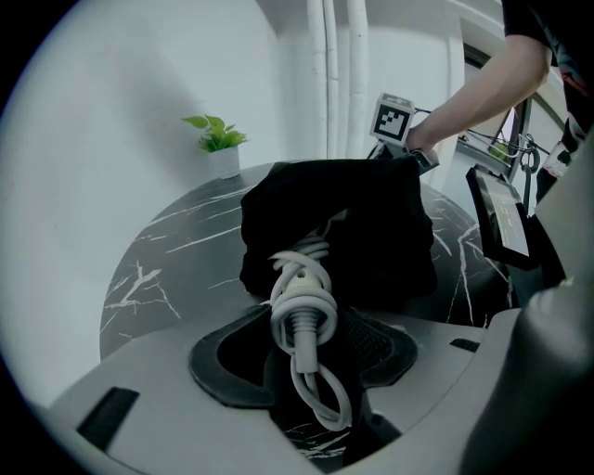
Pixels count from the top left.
How far off is the surface at [182, 146] from whoever took this picture? Reply in plain English.
Close to 12.4 inches.
Depth reading at the surface at [180, 256]? Reply in plain English.
I'd say 6.7 inches.
how far the surface at [301, 248] from the surface at [358, 134]
Reply in plain English.
They're about 29.1 inches apart.
